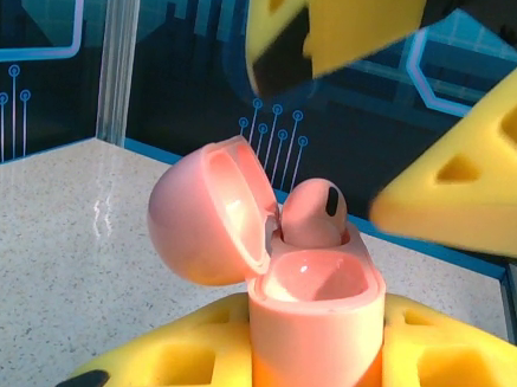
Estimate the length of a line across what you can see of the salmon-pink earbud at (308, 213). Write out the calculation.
Actual size ≈ 1.3 cm
Edges: (282, 213), (346, 213)
Size in the image = 346 − 282 = 64 px
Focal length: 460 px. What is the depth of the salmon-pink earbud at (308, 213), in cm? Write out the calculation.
Depth = focal length × actual size / size in the image = 460 × 1.3 / 64 = 9.3 cm
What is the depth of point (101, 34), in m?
0.786
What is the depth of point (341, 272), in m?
0.078
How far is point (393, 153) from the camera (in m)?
0.723
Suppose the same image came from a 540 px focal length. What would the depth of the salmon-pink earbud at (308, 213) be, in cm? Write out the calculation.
Depth = focal length × actual size / size in the image = 540 × 1.3 / 64 = 11.0 cm
